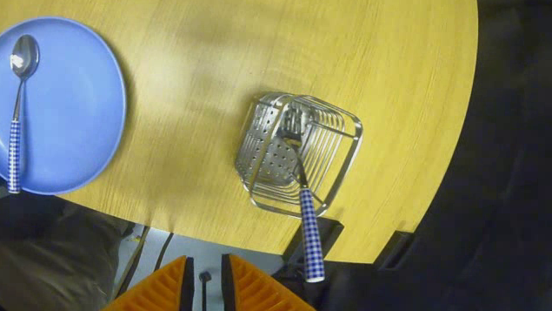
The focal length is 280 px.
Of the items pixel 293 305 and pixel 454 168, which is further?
pixel 454 168

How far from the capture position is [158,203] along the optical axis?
295 millimetres

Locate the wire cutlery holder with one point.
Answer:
[335,128]

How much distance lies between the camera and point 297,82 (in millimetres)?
301

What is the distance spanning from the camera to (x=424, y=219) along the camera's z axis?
0.417 meters

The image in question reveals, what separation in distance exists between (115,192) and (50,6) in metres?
0.261

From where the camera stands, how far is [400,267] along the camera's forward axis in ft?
1.372

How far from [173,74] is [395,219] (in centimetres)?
38.0

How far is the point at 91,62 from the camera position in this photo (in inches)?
8.81

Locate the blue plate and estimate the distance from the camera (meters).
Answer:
(83, 111), 0.237 meters

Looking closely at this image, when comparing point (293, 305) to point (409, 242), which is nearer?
point (293, 305)

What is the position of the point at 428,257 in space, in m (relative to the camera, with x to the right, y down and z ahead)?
(0.260, 0.185, 0.389)

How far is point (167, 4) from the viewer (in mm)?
241

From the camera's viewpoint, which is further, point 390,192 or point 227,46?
point 390,192

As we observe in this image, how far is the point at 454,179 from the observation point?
393 mm

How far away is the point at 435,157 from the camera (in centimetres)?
39.2

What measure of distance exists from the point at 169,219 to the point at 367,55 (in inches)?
12.74

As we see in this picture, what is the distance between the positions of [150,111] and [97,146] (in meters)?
0.070

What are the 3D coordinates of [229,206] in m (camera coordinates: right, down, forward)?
(-0.052, 0.067, 0.320)
